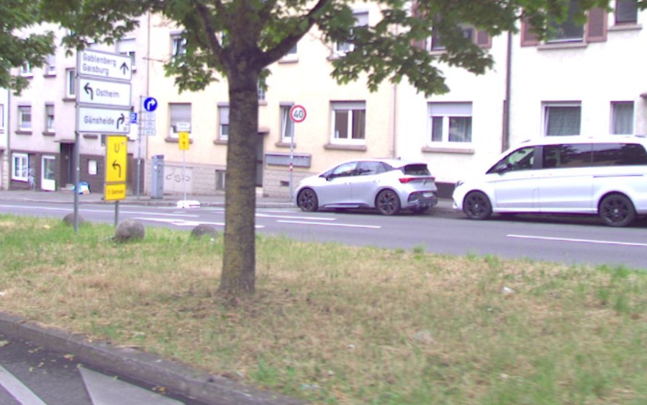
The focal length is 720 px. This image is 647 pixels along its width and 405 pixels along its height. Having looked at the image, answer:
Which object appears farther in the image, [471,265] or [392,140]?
[392,140]

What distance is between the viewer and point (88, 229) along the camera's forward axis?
13.5 metres

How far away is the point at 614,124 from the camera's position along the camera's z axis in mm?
18923

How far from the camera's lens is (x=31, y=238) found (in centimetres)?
1178

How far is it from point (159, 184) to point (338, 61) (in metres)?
20.6

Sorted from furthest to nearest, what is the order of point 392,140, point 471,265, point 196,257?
1. point 392,140
2. point 196,257
3. point 471,265

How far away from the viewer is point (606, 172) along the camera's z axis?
1557 cm

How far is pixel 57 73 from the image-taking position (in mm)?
35794

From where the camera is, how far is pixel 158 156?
89.6 ft

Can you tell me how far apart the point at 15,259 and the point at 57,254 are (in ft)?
2.03

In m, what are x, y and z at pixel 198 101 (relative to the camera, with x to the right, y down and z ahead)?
(-5.11, -4.01, 28.96)

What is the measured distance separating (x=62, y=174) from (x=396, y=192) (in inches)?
890

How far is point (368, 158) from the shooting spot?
19.9 meters

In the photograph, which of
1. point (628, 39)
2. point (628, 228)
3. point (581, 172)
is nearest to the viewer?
point (628, 228)

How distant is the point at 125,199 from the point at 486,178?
689 inches

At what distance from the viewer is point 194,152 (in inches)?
1154

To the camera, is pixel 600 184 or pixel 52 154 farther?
pixel 52 154

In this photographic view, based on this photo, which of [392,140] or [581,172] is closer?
[581,172]

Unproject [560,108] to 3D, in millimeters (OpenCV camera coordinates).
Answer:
(6508, -2530, 19953)

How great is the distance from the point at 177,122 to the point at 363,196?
338 inches

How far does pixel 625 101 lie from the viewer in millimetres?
18746

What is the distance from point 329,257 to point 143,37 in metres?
24.2

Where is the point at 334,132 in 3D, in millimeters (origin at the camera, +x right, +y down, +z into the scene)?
(359, -2344, 24763)
